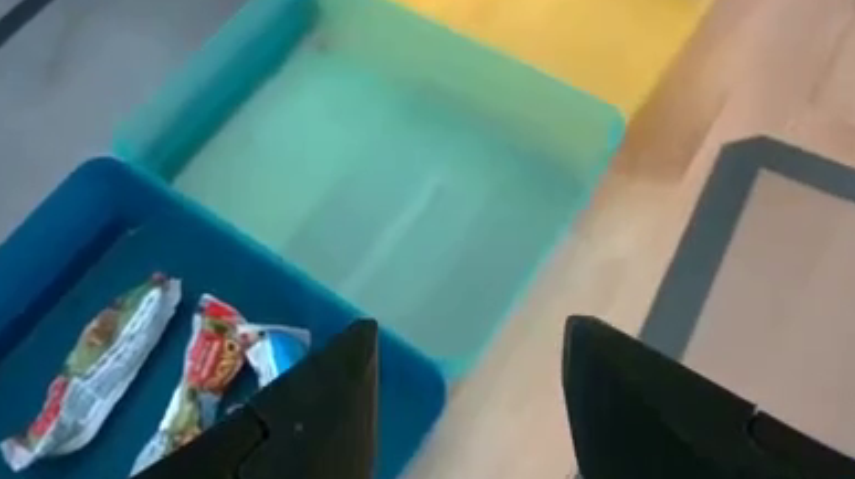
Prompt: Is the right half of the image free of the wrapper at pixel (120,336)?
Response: yes

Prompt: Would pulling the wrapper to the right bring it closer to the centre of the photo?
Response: yes

